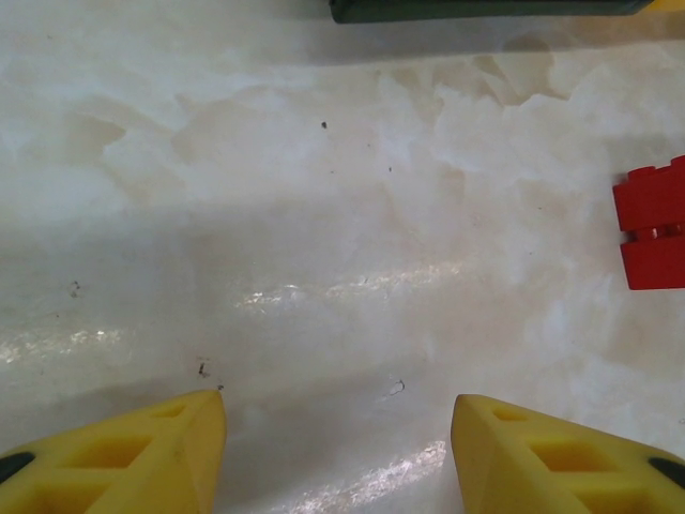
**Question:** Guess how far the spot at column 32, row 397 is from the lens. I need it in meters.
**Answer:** 0.097

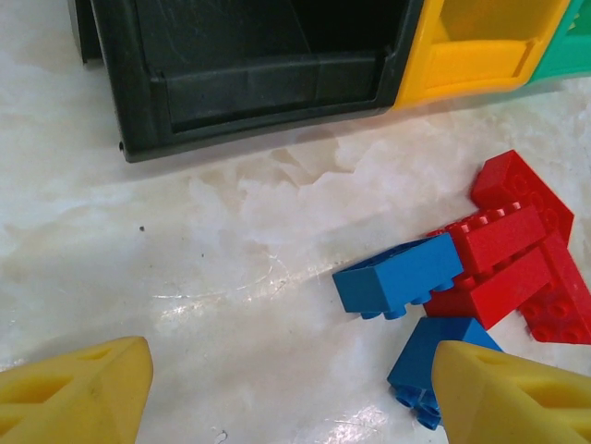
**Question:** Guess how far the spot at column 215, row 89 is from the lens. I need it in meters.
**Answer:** 0.120

